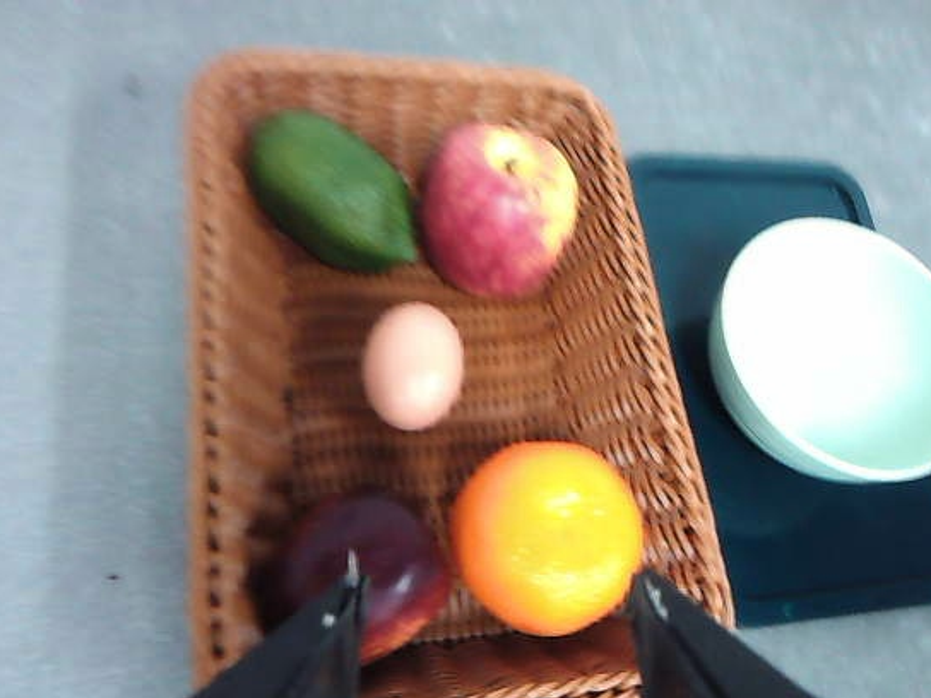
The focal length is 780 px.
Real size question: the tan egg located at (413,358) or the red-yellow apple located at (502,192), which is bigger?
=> the red-yellow apple
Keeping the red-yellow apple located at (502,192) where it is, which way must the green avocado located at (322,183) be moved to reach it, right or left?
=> right
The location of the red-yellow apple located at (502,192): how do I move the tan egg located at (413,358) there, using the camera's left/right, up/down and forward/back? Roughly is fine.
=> 4 cm right, 7 cm up and 0 cm forward
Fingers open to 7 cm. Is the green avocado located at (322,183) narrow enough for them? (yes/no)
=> yes
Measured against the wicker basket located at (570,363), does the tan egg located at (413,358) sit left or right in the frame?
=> left
